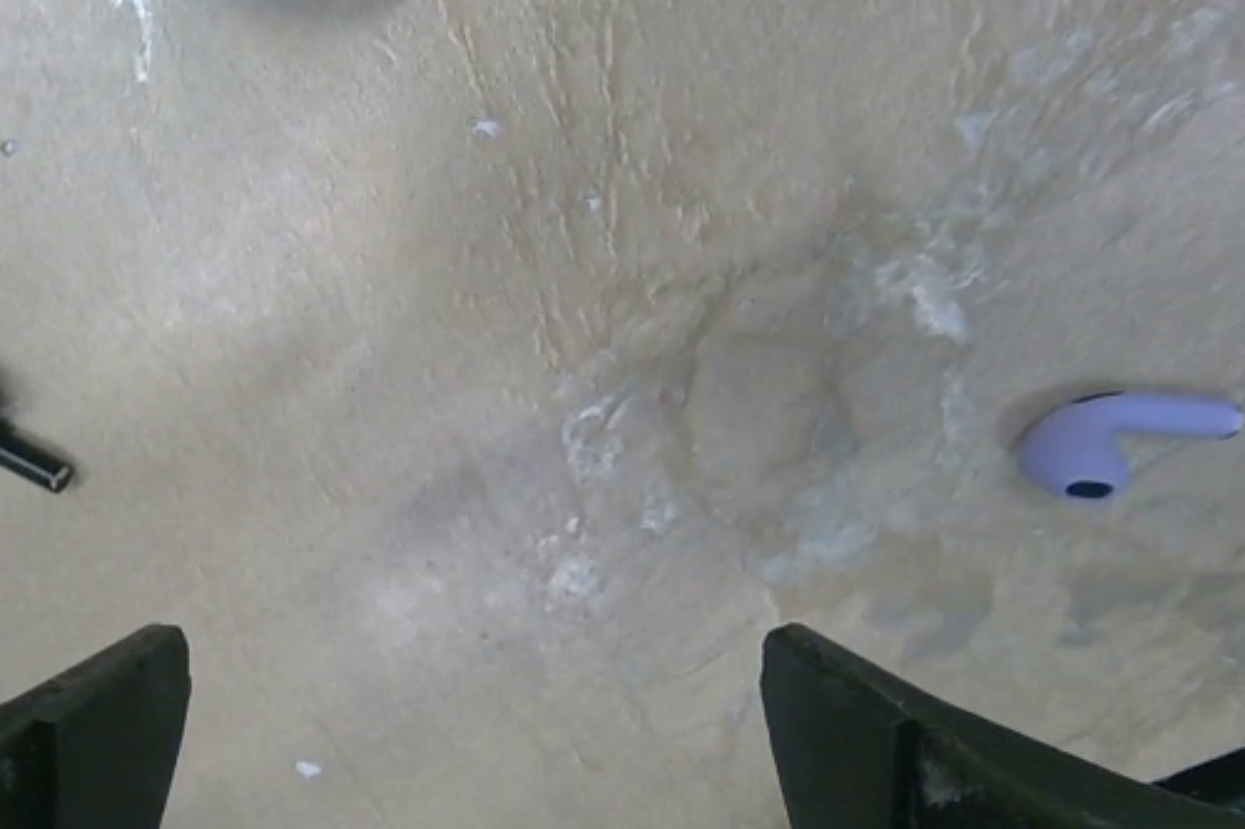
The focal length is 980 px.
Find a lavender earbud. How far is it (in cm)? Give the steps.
Pixel: (1071, 456)
Edge pixels: (1032, 478), (1197, 396)
Size in the image = √((1197 - 1032)² + (478 - 396)²) = 184 px
Physical size ≈ 2.8 cm
Distance = focal length · physical size / size in the image = 980 · 2.8 / 184 = 14.9 cm
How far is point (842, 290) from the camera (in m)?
0.153
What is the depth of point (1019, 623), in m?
0.179
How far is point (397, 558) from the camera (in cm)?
19.2
